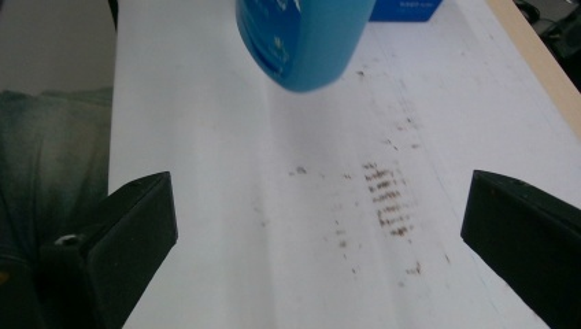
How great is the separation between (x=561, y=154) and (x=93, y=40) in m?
1.429

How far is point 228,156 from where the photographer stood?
0.269 metres

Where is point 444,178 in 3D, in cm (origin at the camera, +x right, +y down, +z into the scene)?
(15.4, 1.5, 29.6)

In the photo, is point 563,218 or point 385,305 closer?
point 563,218

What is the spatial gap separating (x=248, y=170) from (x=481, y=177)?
0.203m

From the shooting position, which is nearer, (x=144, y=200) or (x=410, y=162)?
(x=144, y=200)

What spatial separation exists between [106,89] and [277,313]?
388mm

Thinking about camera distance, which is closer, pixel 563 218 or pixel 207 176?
pixel 563 218

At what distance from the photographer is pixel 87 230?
0.062 m

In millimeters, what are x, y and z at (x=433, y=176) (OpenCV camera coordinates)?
(143, 12, 295)

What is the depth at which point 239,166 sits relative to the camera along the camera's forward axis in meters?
0.267

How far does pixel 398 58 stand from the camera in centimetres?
35.9

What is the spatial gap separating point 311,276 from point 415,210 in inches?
4.59

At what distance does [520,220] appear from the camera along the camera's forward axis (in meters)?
0.074

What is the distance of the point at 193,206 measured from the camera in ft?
0.808

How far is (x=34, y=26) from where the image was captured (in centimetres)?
114.0

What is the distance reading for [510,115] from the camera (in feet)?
1.143

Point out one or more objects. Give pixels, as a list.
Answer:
- bottle [302, 41]
